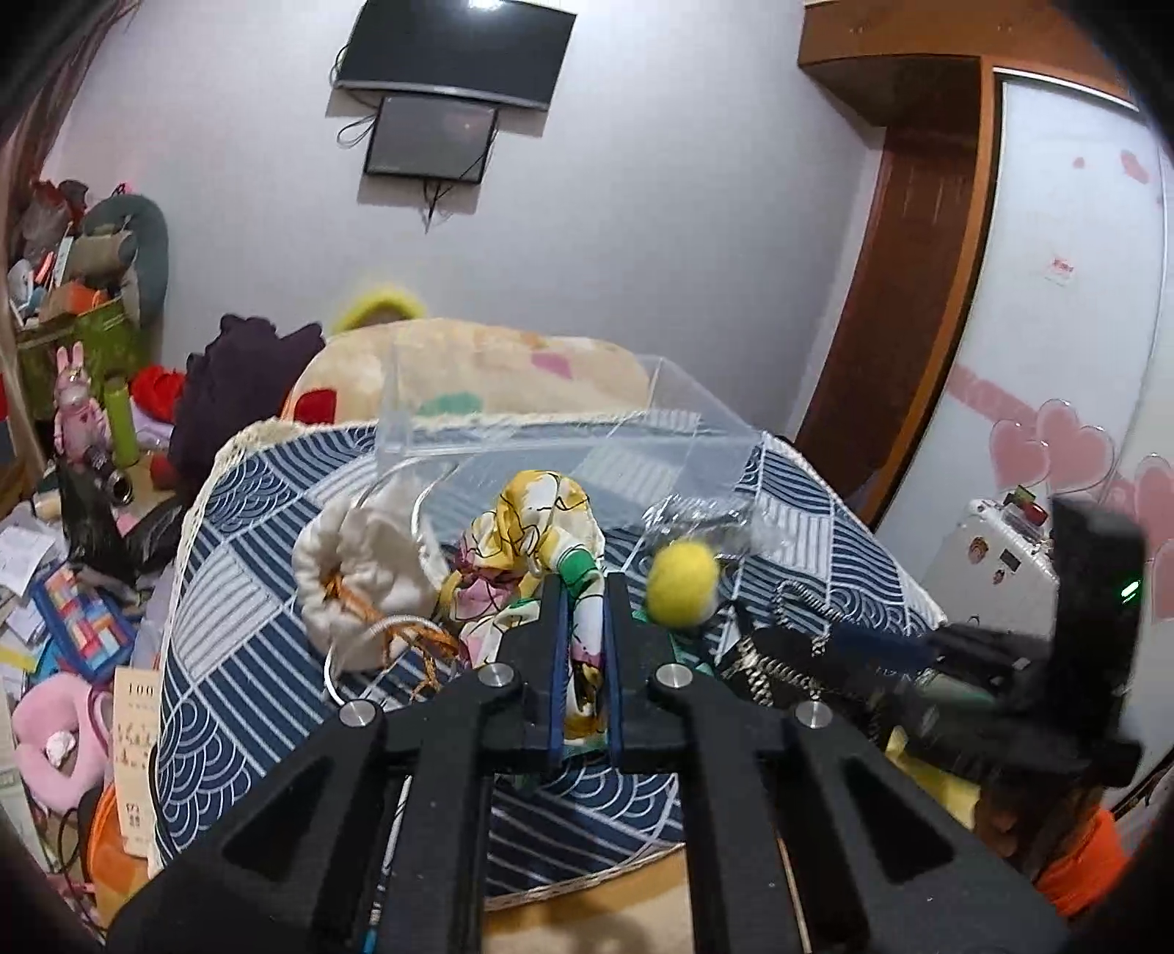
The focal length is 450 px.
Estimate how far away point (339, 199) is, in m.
1.124
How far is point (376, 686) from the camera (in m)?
0.185
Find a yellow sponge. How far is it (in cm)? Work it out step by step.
Position in the image: (682, 577)
Opposite edges: (680, 629), (685, 538)
Size in the image = √((685 − 680)² + (629 − 538)²) = 91 px
Physical size ≈ 5.0 cm
Distance from the camera = focal length × physical size ÷ size in the image = 450 × 5.0 ÷ 91 = 24.7 cm
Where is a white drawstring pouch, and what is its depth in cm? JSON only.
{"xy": [365, 541], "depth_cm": 18.5}
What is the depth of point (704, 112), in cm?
134.7
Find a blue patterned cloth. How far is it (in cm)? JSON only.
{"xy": [242, 674], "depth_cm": 16.3}
